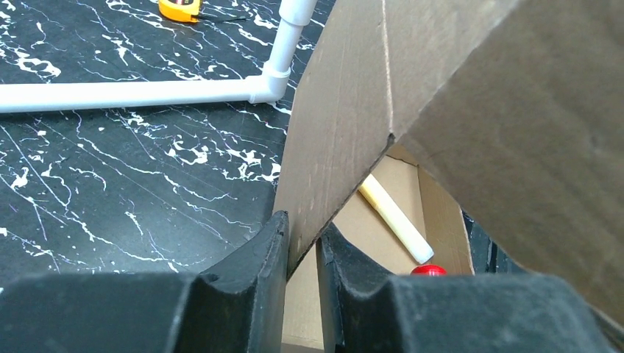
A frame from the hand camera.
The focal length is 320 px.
**In a Cartesian frame with y pointing up over the image, would subtracting the y of the pale yellowish stick near (x=373, y=191) from the y of the white pipe near (x=40, y=97) give a positive or negative number?**
Positive

**A vertical line sweeps across the photo from right to left. Which does it reach last, the white pipe near (x=40, y=97) or the pale yellowish stick near (x=373, y=191)?**
The white pipe

**To put a marker next to the white pipe near (x=40, y=97) on the side nearest the pale yellowish stick near (x=373, y=191), should it go on the right or left of the white pipe near (x=40, y=97) in the photo?**
Right

**When a scanner sweeps this picture from top to bottom, does it reach the pale yellowish stick near (x=373, y=191) earlier than the white pipe near (x=40, y=97)?**
No

